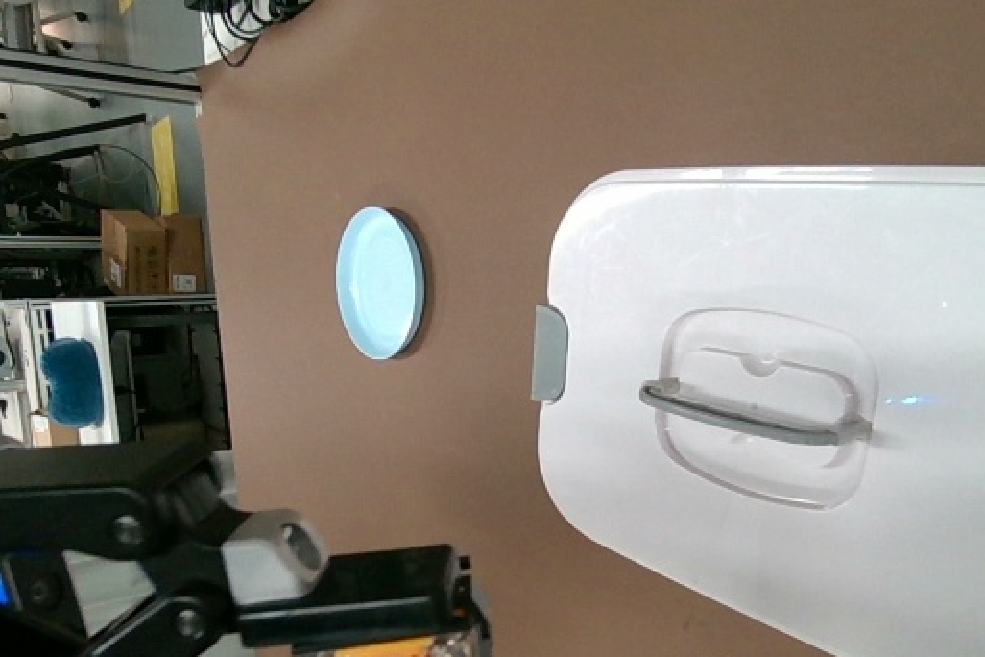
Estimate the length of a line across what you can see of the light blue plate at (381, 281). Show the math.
True size: about 18.6 cm
Edges: (380, 208), (380, 358)
Size in the image = 358 - 208 = 150 px
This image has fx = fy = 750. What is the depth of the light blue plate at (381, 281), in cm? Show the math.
Distance from the camera = focal length * true size / size in the image = 750 * 18.6 / 150 = 93.0 cm
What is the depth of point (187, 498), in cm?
10.3
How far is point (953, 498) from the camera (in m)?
0.33
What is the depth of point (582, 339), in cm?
48.0
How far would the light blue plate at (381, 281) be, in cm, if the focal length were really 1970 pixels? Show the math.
Distance from the camera = focal length * true size / size in the image = 1970 * 18.6 / 150 = 244.3 cm
